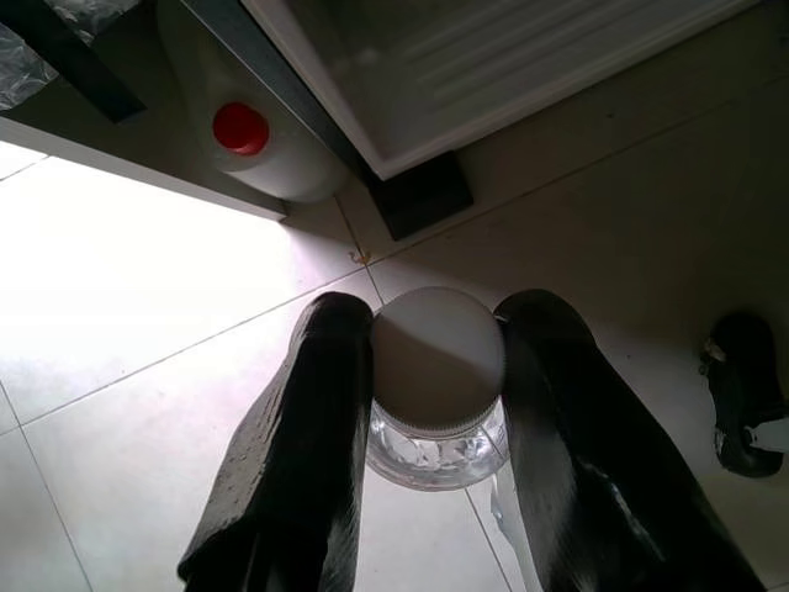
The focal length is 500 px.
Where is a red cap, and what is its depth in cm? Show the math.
Location: (242, 127)
Opposite edges: (230, 150), (251, 107)
Size in the image = √((251 - 230)² + (150 - 107)²) = 48 px
Actual size ≈ 4.0 cm
Distance = focal length × actual size / size in the image = 500 × 4.0 / 48 = 41.7 cm
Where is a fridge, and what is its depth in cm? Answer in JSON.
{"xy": [493, 63], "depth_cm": 51.9}
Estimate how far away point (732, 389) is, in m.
0.579
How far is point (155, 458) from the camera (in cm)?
71.7
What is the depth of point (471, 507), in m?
0.660
